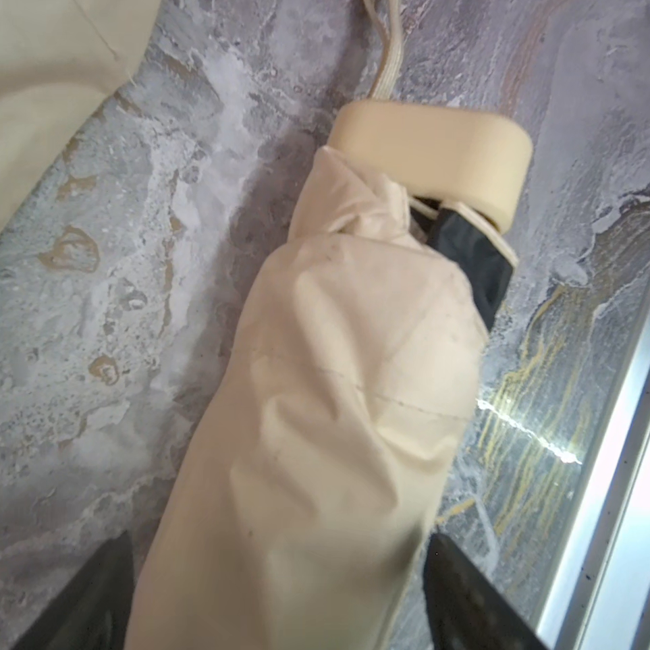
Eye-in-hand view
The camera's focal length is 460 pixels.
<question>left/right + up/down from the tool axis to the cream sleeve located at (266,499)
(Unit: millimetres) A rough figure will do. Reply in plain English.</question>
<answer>Before approaching the cream sleeve located at (266,499), the arm must first move 3 millimetres left and 9 millimetres up.</answer>
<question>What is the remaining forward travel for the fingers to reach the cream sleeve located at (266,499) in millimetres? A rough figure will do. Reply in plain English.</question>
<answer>Along the tool axis, the cream sleeve located at (266,499) sits beyond the tool tip by 6 millimetres.</answer>
